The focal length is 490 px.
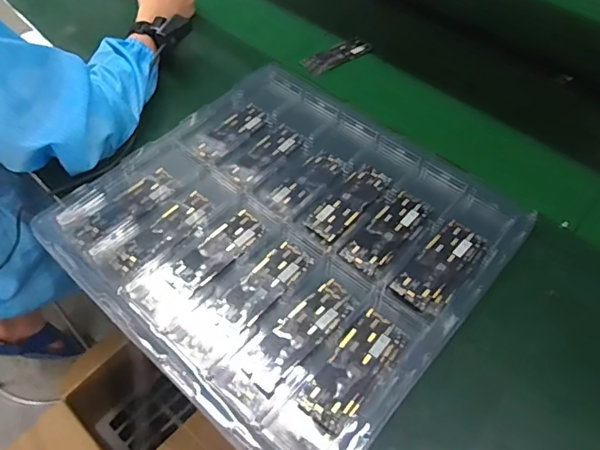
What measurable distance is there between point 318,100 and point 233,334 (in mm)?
356

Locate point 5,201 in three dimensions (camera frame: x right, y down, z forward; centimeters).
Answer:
(-44.5, -3.6, 74.1)

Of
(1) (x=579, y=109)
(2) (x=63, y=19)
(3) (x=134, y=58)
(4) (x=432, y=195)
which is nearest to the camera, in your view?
(4) (x=432, y=195)

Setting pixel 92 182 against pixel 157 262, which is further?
pixel 92 182

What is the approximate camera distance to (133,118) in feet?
2.146

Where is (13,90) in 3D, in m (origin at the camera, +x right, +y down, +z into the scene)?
(-0.312, -0.147, 0.535)

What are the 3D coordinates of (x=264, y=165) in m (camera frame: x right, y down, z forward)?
(-0.046, -0.077, 0.636)

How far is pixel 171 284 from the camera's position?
21.07 inches

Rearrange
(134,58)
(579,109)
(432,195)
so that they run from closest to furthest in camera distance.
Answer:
1. (432,195)
2. (134,58)
3. (579,109)

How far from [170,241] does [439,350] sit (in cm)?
31.9

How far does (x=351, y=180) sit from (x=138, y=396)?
2.438 feet

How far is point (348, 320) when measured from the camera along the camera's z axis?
0.504m

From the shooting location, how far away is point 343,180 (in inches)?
24.24

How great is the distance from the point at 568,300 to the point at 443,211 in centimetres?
16.6

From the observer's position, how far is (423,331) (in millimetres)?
499

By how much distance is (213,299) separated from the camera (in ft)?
1.720

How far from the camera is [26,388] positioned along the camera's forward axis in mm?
1154

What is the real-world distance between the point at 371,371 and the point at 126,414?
2.492 ft

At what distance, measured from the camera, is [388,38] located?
1.128 metres

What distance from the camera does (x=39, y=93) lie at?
55.3cm

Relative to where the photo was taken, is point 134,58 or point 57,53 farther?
point 134,58

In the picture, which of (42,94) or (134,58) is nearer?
(42,94)

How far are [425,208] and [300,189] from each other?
15.4 centimetres
